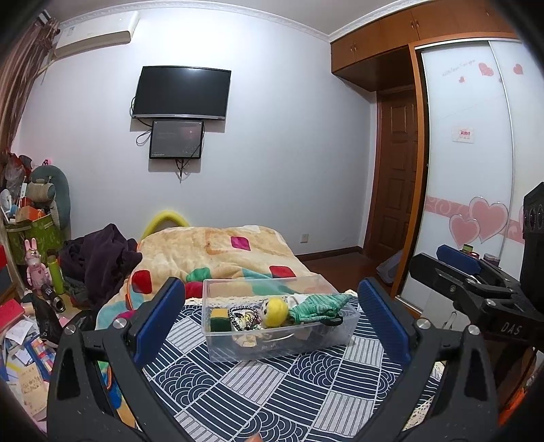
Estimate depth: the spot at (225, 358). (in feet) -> around 0.9 feet
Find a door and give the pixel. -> (398, 177)
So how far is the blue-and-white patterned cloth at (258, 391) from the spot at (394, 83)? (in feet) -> around 8.6 feet
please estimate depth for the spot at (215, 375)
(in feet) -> around 0.8 feet
